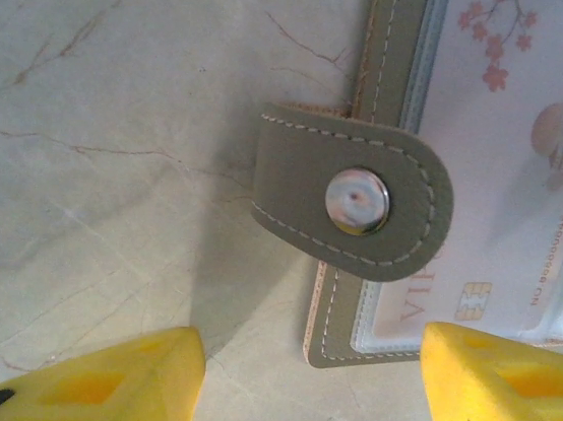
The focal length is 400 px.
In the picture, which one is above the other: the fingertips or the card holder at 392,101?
the card holder at 392,101
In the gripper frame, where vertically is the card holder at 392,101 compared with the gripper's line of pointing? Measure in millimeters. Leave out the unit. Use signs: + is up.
53
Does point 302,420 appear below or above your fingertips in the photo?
below
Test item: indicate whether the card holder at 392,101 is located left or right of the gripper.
right
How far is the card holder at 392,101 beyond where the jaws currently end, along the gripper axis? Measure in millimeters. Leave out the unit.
14
